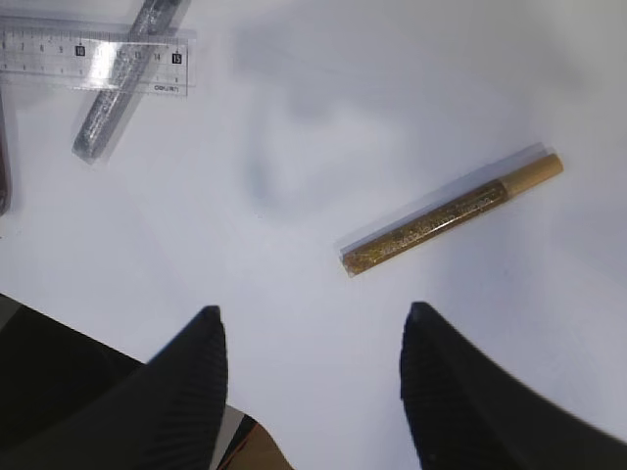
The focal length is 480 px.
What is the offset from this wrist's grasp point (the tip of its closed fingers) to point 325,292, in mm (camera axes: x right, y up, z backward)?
(7, -21, -170)

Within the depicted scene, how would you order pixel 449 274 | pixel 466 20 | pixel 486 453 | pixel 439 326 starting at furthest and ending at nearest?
pixel 449 274, pixel 466 20, pixel 439 326, pixel 486 453

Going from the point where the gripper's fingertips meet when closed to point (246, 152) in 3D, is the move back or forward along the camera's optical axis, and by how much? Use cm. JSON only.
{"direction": "forward", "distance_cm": 15.2}

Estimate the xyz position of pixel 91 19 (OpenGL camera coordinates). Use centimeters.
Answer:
(-11.9, 10.5, -25.8)

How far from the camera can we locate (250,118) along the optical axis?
0.269 meters

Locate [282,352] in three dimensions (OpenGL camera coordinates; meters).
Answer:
(-0.021, -0.086, -0.301)

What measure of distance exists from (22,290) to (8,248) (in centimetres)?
2.7

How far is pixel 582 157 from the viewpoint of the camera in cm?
26.7

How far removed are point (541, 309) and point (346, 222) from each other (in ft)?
0.419

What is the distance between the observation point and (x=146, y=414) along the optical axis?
0.073 m

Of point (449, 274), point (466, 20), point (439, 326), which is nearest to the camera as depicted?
point (439, 326)

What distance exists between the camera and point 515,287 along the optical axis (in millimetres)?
286

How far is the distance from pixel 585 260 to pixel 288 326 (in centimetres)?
17.9

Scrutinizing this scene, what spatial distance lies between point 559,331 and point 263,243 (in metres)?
0.186

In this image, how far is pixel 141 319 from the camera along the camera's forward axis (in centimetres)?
29.9

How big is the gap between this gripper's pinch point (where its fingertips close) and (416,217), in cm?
16.7

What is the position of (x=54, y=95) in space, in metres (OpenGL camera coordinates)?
(-0.146, 0.067, -0.270)

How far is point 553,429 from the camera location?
68 millimetres

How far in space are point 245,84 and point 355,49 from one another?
0.062m

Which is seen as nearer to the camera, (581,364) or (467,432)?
(467,432)

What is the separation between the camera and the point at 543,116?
0.862 feet

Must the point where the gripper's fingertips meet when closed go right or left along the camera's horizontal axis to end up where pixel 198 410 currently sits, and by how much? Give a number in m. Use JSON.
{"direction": "left", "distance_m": 0.022}

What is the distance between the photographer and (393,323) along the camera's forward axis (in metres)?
0.294

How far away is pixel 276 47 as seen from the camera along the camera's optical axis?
0.260 m

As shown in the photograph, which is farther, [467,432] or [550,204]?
[550,204]

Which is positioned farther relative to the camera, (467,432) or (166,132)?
(166,132)

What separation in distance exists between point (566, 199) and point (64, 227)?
0.292 m
